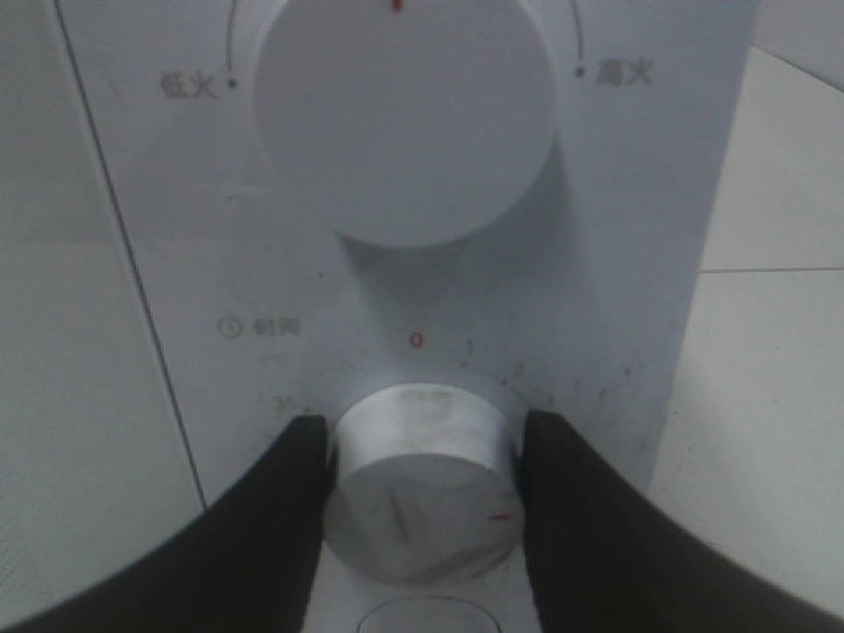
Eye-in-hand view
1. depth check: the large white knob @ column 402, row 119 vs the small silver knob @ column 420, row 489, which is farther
The small silver knob.
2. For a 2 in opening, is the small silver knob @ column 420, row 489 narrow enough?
Yes.
